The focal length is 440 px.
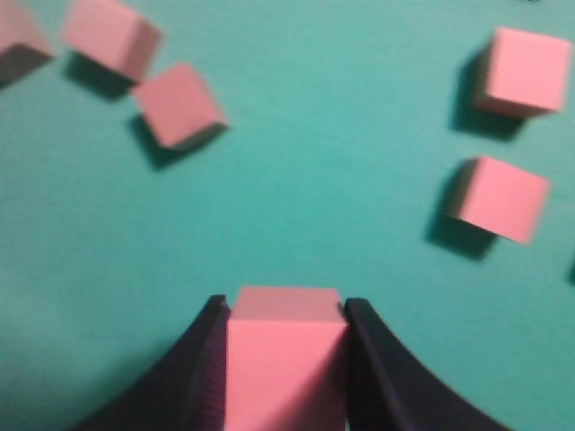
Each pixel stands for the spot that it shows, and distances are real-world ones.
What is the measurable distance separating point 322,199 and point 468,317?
10.0 centimetres

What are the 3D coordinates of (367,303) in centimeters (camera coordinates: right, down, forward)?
(2.0, 2.7, 11.4)

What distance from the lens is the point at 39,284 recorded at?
253 mm

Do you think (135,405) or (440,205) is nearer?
(135,405)

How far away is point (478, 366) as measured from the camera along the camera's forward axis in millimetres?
237

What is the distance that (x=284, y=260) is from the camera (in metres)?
0.24

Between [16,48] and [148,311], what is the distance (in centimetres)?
15.4

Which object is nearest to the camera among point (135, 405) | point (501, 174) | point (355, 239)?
point (135, 405)

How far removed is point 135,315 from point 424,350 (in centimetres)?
16.1

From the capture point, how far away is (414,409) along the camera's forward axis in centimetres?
7.0

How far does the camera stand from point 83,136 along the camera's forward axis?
0.25 m

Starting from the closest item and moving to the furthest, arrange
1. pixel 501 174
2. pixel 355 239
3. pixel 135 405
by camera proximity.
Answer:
pixel 135 405, pixel 501 174, pixel 355 239

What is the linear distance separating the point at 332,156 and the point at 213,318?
0.15 metres

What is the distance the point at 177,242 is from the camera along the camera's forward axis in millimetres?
246

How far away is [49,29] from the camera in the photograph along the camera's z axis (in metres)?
0.25

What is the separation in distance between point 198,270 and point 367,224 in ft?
0.32

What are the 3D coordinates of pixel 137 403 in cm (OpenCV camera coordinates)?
(-2.4, 3.3, 7.1)

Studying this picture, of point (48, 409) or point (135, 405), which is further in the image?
point (48, 409)

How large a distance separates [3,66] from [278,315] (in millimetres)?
219

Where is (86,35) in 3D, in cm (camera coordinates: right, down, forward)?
(-10.0, -8.0, 21.8)

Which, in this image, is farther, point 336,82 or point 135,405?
point 336,82

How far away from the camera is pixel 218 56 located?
0.787 ft

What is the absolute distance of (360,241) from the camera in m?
0.24
